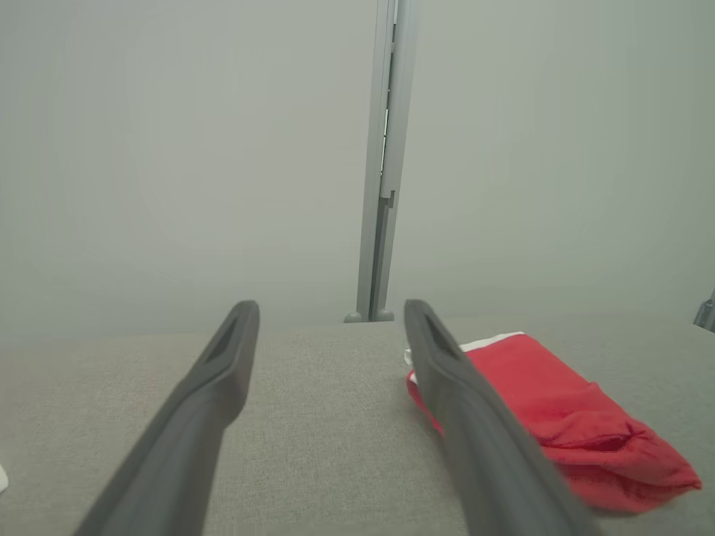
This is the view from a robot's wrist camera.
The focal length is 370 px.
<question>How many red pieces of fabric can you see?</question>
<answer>I can see one red piece of fabric.</answer>
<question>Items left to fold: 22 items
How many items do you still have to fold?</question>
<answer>I have 22 items left to fold.</answer>
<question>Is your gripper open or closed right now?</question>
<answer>My gripper is open.</answer>
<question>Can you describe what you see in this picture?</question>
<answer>I see my two gripper fingers over a grey textured surface with a crumpled red and white piece of fabric on the right, in front of a pale wall or panels with an upright metal post.</answer>
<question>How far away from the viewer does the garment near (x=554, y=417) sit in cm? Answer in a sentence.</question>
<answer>That's 25.4 centimeters.</answer>
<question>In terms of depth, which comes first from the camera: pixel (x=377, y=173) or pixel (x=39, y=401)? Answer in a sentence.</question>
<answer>It looks like pixel (x=39, y=401) is nearer.</answer>
